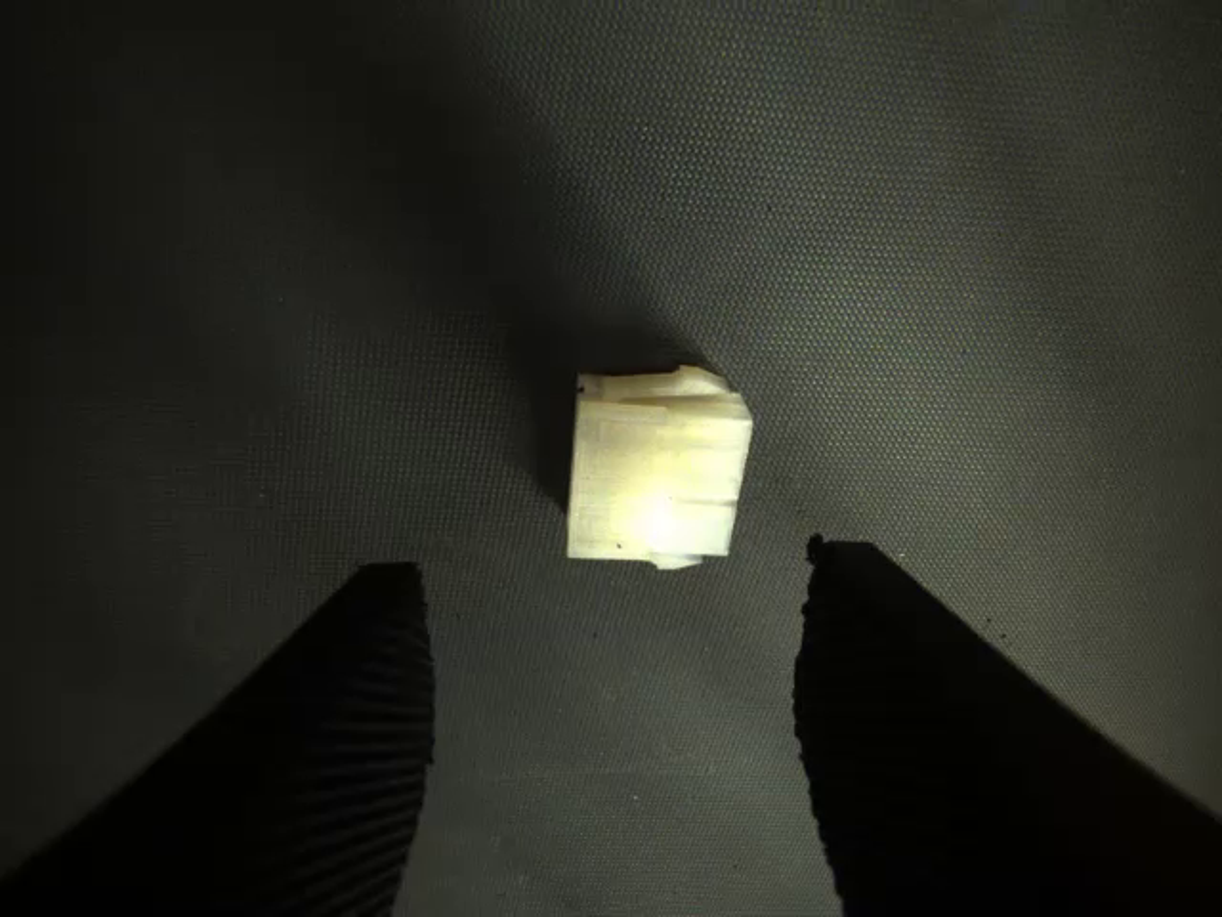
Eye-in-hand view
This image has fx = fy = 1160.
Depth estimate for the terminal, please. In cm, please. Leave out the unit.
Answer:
15.7
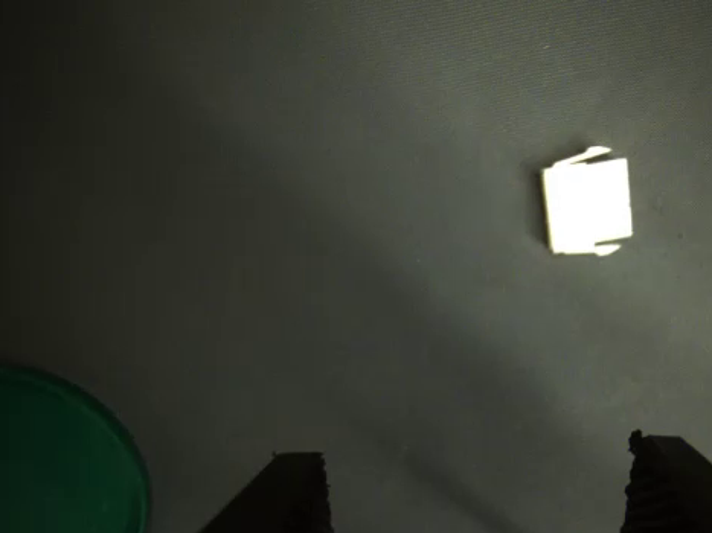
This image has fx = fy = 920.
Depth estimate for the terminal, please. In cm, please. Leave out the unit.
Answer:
25.5
